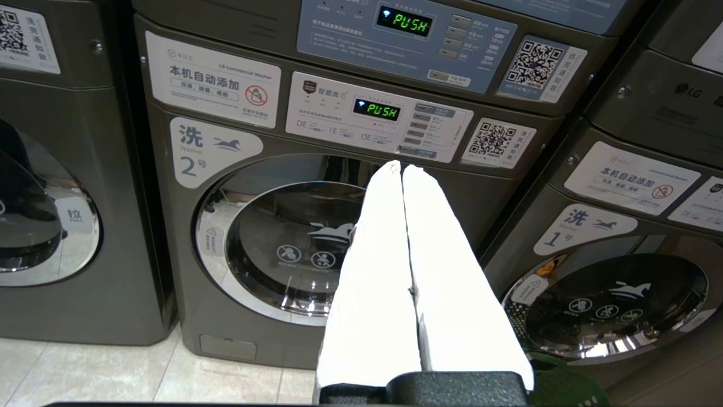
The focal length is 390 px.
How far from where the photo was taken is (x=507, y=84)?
578 mm

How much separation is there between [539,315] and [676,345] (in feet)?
1.735

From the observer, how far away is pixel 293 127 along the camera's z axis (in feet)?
2.023

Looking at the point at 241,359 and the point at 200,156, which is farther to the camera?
the point at 241,359

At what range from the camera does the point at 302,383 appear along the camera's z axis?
1196 millimetres

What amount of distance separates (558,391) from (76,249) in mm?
1316

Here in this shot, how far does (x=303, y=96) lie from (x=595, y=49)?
419 millimetres

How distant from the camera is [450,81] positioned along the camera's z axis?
1.857 ft

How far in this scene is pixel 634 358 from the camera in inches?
43.31

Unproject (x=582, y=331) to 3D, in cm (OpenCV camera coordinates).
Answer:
(57.1, 33.0, 100.3)

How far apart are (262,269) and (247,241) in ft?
0.308

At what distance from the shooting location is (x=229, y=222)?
774 mm

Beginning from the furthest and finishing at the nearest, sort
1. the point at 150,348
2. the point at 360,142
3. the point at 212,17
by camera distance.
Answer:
1. the point at 150,348
2. the point at 360,142
3. the point at 212,17

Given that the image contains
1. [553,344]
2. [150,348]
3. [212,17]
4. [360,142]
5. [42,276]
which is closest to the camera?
[212,17]

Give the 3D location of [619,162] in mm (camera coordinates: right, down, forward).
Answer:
(433, -68, 652)

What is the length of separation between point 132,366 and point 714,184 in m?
1.424

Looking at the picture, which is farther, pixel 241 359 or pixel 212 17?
pixel 241 359

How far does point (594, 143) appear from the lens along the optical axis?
2.124ft

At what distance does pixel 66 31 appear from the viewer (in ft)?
1.762

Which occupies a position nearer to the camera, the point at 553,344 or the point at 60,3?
the point at 60,3

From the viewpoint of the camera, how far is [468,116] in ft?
2.003

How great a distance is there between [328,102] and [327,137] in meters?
0.063

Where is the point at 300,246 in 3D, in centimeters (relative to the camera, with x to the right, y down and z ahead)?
(-12.9, 9.1, 84.0)
